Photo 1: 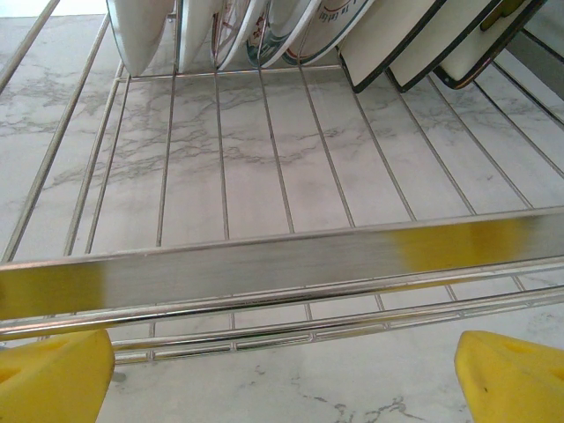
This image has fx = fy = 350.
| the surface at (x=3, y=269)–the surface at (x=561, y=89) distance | 37.7 centimeters |
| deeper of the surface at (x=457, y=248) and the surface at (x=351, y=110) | the surface at (x=351, y=110) |
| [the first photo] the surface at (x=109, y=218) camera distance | 19.7 centimeters |
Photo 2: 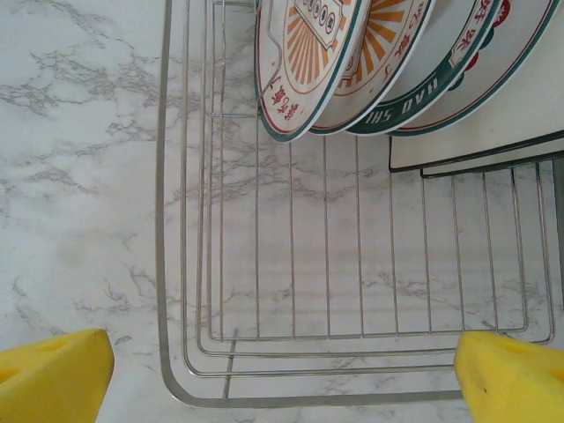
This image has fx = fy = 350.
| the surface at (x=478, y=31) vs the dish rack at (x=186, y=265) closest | the surface at (x=478, y=31) |
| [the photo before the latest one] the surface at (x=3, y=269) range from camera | 8.4 centimeters |
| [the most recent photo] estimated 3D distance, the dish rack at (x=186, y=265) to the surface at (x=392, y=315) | 19.6 centimeters |
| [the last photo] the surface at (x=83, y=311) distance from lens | 30.5 centimeters |
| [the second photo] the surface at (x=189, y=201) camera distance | 32.2 centimeters |
